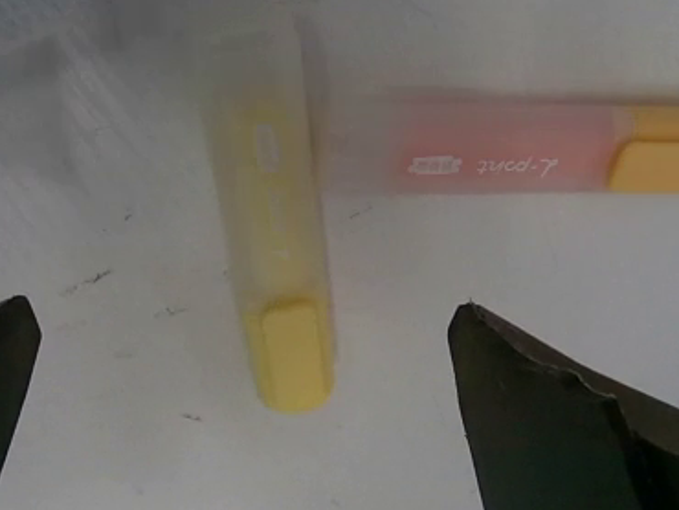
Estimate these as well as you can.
Prompt: Which of the surface at column 562, row 184 and the surface at column 612, row 376 is at the front, depth-wise?
Response: the surface at column 562, row 184

Prompt: depth from camera for the surface at column 250, row 492
Response: 26.3 cm

Prompt: Would you say the surface at column 63, row 399 sits under 50 cm away from the camera? Write 1 for yes and 0 for no.
Response: 1

Prompt: Would you say the surface at column 112, row 217 lies more than 8 cm from where the camera is? Write 1 for yes and 0 for no.
Response: 1

Prompt: Give me the range from the camera to the surface at column 630, row 265.
Response: 23.3 cm

Prompt: How far is the surface at column 28, row 11 from where the picture was taken?
Response: 14.1 cm

Prompt: I need the actual distance from the surface at column 630, row 265 to the surface at column 612, row 376, not the on-screen one.
Response: 5.4 cm

